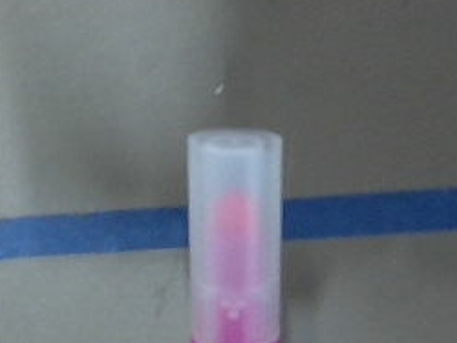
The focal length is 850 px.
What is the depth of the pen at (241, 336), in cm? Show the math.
Physical span ~ 1.5 cm
Edge pixels: (192, 336), (278, 336)
Span in pixels = 278 - 192 = 86 px
Distance from the camera = focal length * physical span / span in pixels = 850 * 1.5 / 86 = 14.8 cm
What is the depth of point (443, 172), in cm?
19.1
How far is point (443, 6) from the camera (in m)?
0.185
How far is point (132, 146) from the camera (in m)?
0.196
